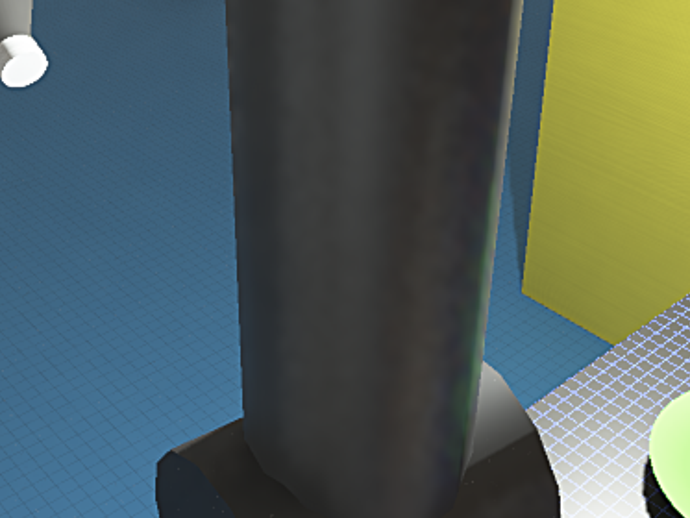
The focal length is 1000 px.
Prompt: Point 537,315 is how far from the camera?
Response: 6.2 feet.

Prompt: Which one is closer to the lens, point 618,106 or point 343,363, in this image?
Response: Point 343,363.

Prompt: Distance of point 172,456 from camera < 2 feet? Answer yes or no.
Response: Yes.

Prompt: please estimate depth for point 402,248
Response: 0.9 feet.

Prompt: closer to camera: point 200,71 or point 169,246?
Response: Point 169,246.

Prompt: In three-dimensional space, how far apart are point 402,248 and point 618,106?
Response: 4.6 feet.

Prompt: In the actual world, point 200,71 is how far from point 172,456?
Response: 8.5 feet.

